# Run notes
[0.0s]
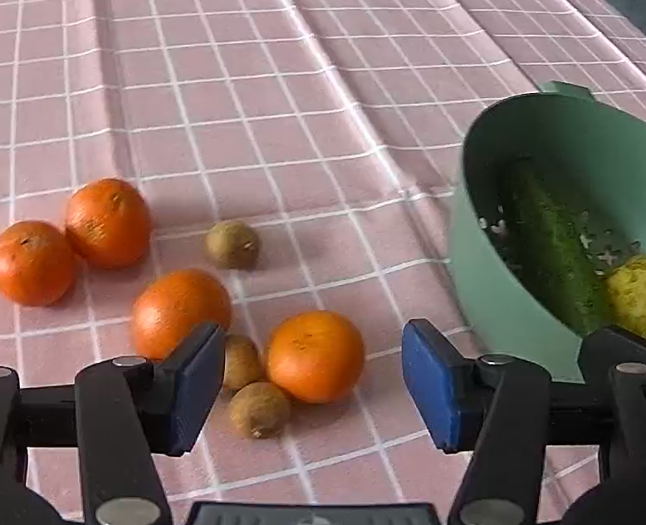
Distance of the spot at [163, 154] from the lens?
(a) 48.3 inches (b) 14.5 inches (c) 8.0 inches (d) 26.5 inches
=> b
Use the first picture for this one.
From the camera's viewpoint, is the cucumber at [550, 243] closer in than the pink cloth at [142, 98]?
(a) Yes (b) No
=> a
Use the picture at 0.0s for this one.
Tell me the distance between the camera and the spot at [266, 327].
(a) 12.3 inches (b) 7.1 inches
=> a
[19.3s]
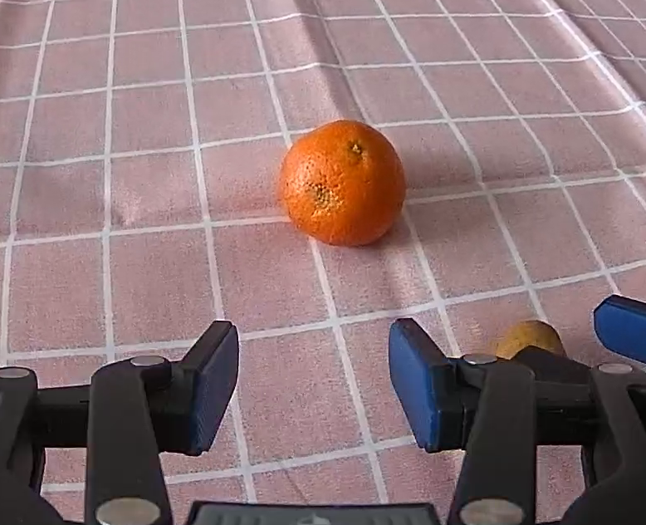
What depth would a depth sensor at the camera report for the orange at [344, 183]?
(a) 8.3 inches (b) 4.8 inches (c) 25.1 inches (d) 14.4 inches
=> a
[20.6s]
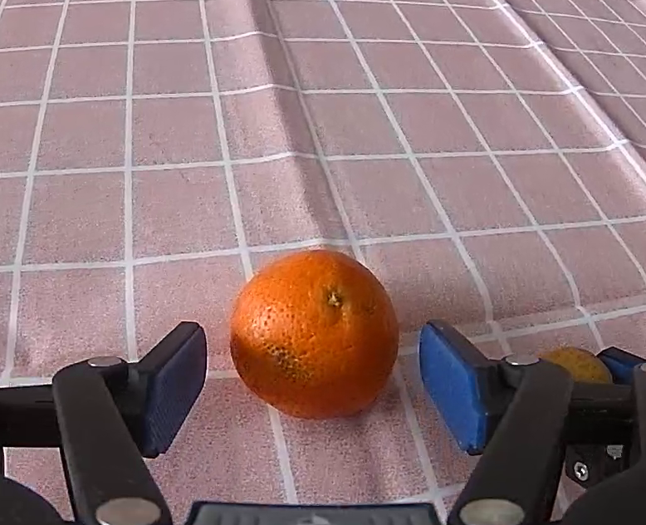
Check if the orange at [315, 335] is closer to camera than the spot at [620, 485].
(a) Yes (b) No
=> b
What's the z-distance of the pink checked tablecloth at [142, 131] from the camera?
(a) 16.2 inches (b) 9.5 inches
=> b
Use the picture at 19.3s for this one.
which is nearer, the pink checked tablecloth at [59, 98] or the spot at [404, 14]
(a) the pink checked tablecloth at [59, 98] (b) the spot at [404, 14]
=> a
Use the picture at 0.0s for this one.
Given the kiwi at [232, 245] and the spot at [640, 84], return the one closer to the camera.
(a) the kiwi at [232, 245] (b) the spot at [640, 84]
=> a
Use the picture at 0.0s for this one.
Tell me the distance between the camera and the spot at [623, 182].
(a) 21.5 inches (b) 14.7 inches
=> b
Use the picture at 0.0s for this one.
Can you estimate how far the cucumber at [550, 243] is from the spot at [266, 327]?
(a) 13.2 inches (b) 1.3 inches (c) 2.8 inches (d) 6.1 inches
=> d
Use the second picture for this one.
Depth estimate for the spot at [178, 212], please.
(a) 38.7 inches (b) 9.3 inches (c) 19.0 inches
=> b
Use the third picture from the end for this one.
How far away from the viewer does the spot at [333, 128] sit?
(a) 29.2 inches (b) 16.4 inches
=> b
